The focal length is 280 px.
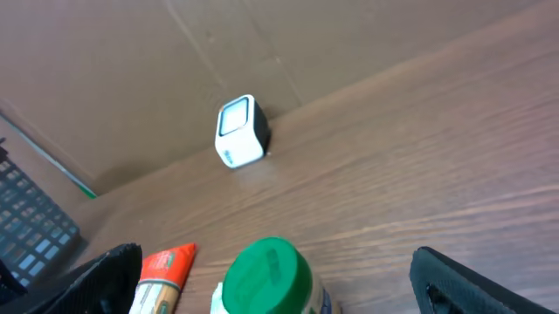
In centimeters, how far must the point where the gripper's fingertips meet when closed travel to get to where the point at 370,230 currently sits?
22.0

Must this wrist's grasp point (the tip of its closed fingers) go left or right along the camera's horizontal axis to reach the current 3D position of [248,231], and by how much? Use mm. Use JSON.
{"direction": "left", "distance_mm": 39}

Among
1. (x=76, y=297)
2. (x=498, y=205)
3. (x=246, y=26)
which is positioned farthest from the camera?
(x=246, y=26)

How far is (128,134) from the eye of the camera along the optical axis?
801 mm

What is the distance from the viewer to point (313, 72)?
58.6 cm

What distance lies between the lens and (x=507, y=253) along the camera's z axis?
209 millimetres

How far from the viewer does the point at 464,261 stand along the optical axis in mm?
220

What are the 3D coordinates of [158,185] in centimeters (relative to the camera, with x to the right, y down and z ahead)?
(-30.5, 7.6, 72.8)

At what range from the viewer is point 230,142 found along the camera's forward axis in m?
0.528

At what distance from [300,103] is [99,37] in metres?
0.478

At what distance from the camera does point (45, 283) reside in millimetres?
565

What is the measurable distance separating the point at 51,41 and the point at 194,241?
0.611m

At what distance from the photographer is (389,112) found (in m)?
0.432

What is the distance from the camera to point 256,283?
0.665 ft

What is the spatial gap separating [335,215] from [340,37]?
1.196ft

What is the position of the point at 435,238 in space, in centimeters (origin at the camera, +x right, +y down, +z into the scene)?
(13.9, 7.3, 24.6)

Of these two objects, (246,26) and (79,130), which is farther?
(79,130)

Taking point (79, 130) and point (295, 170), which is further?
point (79, 130)

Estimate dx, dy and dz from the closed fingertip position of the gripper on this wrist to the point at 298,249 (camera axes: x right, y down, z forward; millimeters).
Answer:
(24, 71, 224)

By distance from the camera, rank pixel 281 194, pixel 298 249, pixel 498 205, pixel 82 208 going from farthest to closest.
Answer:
pixel 82 208
pixel 281 194
pixel 298 249
pixel 498 205

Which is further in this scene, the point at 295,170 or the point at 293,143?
the point at 293,143

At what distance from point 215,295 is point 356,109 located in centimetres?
36.2

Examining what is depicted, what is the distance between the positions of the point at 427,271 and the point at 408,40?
1.753ft

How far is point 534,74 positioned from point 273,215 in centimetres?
36.4

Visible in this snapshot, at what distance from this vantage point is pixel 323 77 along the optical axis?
0.587 m

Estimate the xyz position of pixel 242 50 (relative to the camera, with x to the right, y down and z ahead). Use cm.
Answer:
(-7.2, -22.0, 58.7)

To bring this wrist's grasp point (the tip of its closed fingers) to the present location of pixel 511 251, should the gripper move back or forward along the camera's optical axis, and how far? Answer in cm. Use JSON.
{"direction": "forward", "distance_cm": 11.4}
